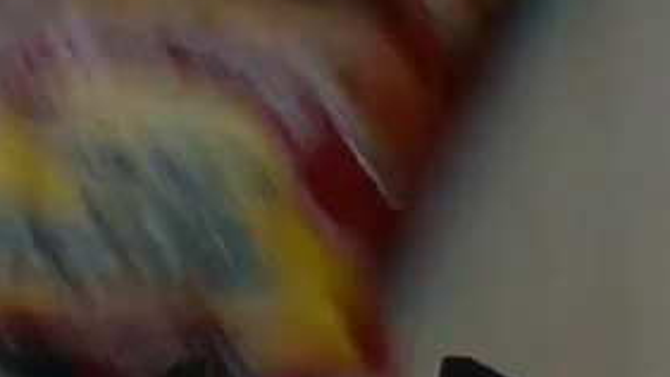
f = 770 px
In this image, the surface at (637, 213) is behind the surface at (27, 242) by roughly 8.0cm.
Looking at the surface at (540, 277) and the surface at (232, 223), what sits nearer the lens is the surface at (232, 223).
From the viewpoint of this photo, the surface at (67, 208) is 16.1cm away.
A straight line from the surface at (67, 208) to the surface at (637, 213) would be 16.8cm long.
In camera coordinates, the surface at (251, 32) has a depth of 17.2cm.
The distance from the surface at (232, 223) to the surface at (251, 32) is 4.3cm.
